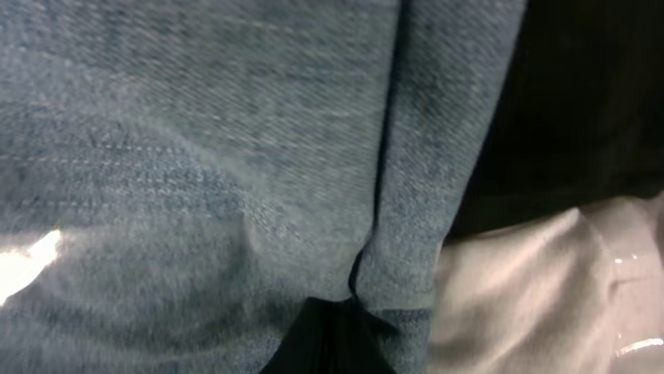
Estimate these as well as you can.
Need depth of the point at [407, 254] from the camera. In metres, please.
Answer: 0.088 m
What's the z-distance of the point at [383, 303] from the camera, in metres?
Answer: 0.092 m
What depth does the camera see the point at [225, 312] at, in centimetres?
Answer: 9.5 cm
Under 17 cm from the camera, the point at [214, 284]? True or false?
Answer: true
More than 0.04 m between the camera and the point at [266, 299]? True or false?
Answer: true
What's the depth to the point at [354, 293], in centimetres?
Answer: 9.4 cm
